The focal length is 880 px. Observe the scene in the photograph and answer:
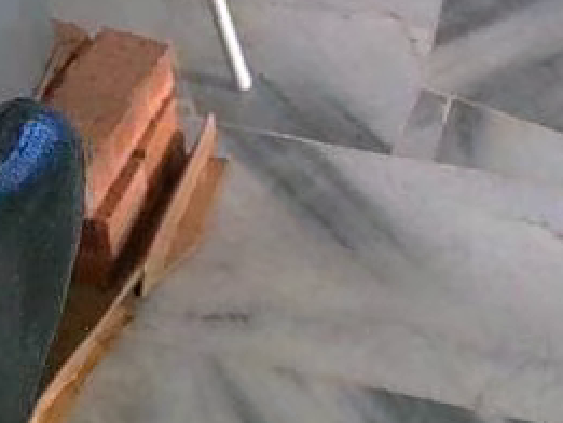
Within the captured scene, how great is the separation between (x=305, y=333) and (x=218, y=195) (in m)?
0.206

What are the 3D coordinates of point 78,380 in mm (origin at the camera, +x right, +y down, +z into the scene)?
(-198, 163, 870)

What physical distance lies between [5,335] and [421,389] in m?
0.857

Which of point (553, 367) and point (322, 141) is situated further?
point (322, 141)

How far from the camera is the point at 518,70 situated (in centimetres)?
118.8

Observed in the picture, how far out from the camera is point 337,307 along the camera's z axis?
3.132 feet

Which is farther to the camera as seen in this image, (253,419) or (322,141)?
(322,141)

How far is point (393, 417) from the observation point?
88.6 centimetres

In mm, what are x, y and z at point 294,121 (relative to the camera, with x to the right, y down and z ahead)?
(16, -116, 1115)

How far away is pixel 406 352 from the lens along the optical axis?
3.036ft

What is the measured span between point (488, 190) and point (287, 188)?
9.60 inches

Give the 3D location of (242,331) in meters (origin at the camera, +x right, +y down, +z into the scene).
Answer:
(-0.041, 0.124, 0.935)

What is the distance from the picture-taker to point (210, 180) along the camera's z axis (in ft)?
3.357

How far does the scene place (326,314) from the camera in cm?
94.9

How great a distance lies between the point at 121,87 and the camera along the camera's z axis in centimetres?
87.9

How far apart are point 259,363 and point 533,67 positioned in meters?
0.586

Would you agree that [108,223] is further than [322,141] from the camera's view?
No

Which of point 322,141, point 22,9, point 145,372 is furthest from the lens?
point 322,141

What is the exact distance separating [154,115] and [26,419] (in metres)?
0.844

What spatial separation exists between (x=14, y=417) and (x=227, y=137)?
3.347 ft

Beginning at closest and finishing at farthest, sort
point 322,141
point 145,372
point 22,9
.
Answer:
point 22,9, point 145,372, point 322,141

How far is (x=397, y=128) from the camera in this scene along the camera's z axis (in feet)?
3.659

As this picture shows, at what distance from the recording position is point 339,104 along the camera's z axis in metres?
1.136
